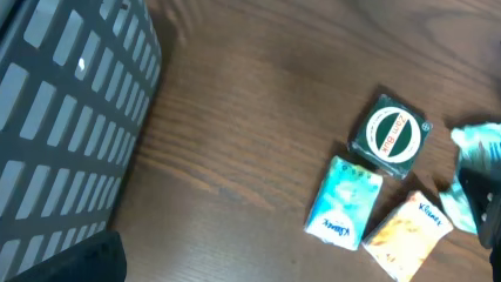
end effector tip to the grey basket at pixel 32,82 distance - 5.5 inches
